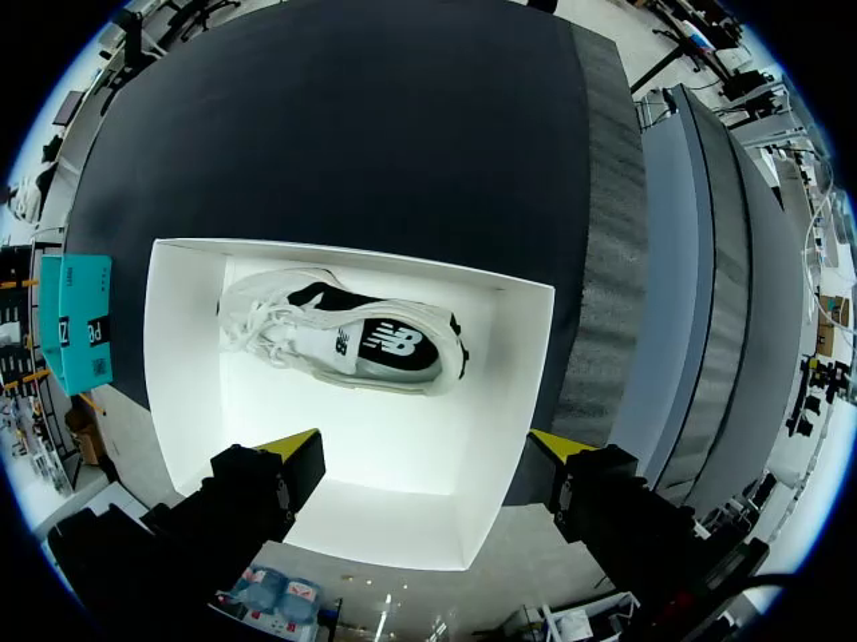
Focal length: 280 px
### I'd like to know the width of the shoe near (x=299, y=320).
87 mm.

### how far away is the white shoebox near (x=409, y=495) from the shoe near (x=299, y=320)
282 mm.

### what is distance of the white shoebox near (x=409, y=495) to the camera
350 mm.

### Give the depth of the shoe near (x=299, y=320) relative to the camera.
243 mm.

